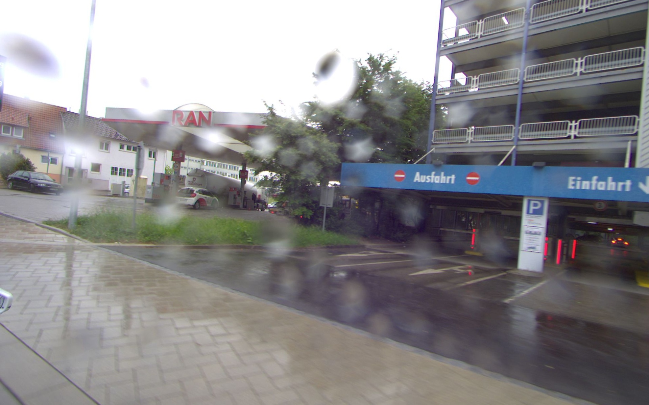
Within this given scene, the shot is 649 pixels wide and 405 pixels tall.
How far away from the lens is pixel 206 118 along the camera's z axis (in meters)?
18.6

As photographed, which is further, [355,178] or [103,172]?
[103,172]

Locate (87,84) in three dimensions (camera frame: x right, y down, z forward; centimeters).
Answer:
(-624, -319, 870)

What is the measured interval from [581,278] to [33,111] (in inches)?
2163

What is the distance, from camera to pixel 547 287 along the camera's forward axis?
31.5ft

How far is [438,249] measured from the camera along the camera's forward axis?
60.1 ft

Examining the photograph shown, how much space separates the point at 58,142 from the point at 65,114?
16.6 ft

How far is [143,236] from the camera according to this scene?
8.53 m

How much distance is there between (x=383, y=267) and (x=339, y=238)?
449 centimetres

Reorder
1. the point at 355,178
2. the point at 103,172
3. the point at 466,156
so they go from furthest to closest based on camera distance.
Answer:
1. the point at 103,172
2. the point at 466,156
3. the point at 355,178

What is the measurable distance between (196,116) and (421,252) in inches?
552

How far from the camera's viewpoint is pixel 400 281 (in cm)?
801

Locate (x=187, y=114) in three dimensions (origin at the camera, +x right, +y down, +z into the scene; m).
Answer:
(-7.86, -5.32, 18.95)

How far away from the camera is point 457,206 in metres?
20.4

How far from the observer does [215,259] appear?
9.78 meters

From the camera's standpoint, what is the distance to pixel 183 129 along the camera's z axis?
65.6 ft

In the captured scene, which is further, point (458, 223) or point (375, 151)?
point (458, 223)

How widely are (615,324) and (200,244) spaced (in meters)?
9.39

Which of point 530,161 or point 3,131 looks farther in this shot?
point 3,131

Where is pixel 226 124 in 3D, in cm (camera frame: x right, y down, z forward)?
(-548, -463, 1840)

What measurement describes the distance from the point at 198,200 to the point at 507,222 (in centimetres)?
3085

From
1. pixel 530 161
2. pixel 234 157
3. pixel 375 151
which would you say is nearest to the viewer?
pixel 375 151

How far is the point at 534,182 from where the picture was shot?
1151 cm
